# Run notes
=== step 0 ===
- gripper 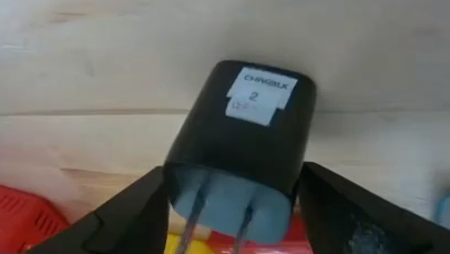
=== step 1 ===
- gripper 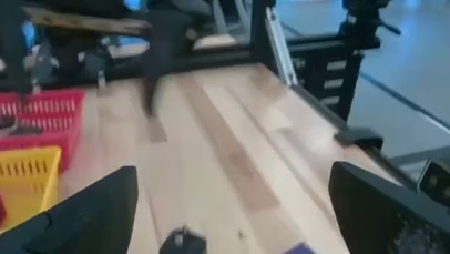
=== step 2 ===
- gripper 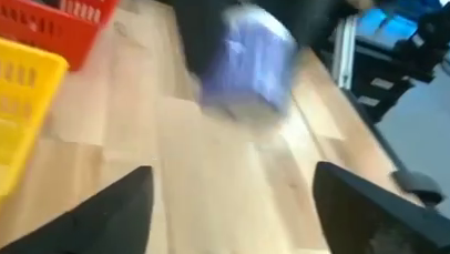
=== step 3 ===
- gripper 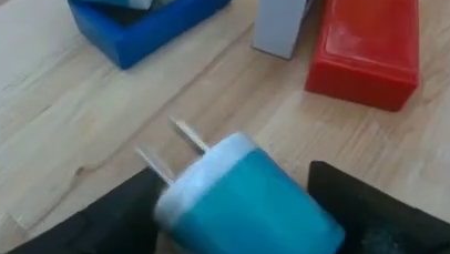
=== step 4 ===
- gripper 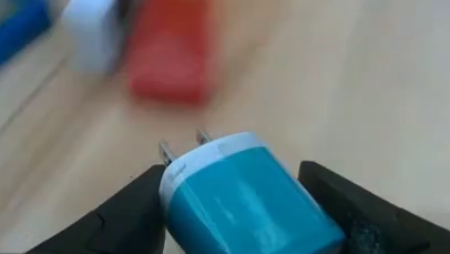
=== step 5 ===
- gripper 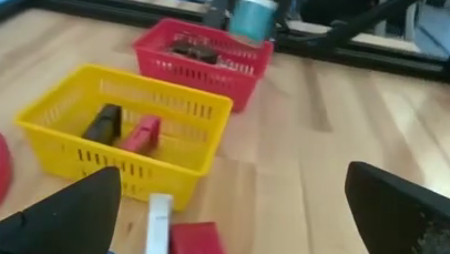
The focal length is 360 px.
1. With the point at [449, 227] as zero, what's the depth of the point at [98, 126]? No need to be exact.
roughly 0.24 m
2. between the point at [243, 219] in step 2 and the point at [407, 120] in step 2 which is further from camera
the point at [407, 120] in step 2
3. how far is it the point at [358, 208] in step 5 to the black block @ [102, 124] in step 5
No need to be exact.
roughly 0.25 m
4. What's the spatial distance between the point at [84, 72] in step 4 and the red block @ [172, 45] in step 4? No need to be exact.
roughly 0.04 m
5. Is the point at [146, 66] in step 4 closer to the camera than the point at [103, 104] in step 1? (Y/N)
Y
